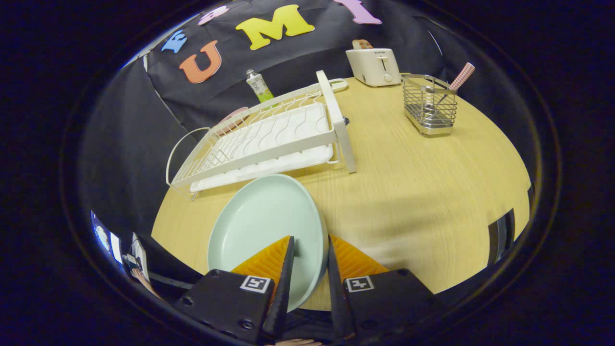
Which has the lower depth value, point (x=275, y=253) or point (x=334, y=67)?
=> point (x=275, y=253)
camera to the round pale-green plate at pixel (x=262, y=225) distance pls
In cm, please. Just the number.
=> 18.5
Guess how far point (x=253, y=128) is from the lens. In cm, please. Just the number.
=> 41.9
Distance from camera: which is greater, point (x=289, y=265) or point (x=405, y=243)?
=> point (x=405, y=243)
How far away does point (x=407, y=172) sit from the point where this was shot, in cm? Just the number.
=> 18.1
Any idea how far point (x=275, y=253) is from the round pale-green plate at pixel (x=262, y=225), in cm? Just the number.
=> 8.3
